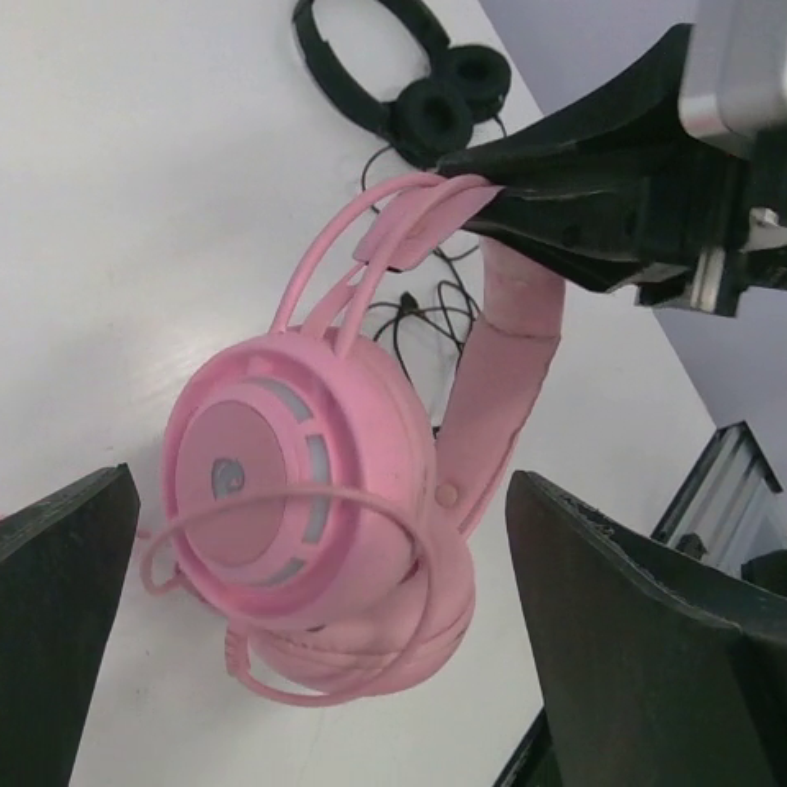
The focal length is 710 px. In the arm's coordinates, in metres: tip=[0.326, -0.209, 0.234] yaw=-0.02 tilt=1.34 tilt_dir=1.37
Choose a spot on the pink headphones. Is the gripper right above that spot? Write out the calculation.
Pink headphones: at (318, 500)
Spot straight below the gripper: (43, 593)
Offset right in the image ≈ 0.033 m
Offset up in the image ≈ 0.012 m
Image right, in the arm's axes = (cos(yaw), sin(yaw)) = (cos(-0.02), sin(-0.02)) = (1.000, -0.020)
Image up, in the arm's axes = (-sin(yaw), cos(yaw)) = (0.020, 1.000)
Move = offset right × image right + offset up × image up = 0.033 × (1.000, -0.020) + 0.012 × (0.020, 1.000) = (0.033, 0.011) m
New position = tip + move = (0.326, -0.209) + (0.033, 0.011) = (0.359, -0.198) m
Distance to move = √(0.033² + 0.011²) = 0.035 m
Lined up (within 0.02 m)? 0.035 ≥ 0.02, so no
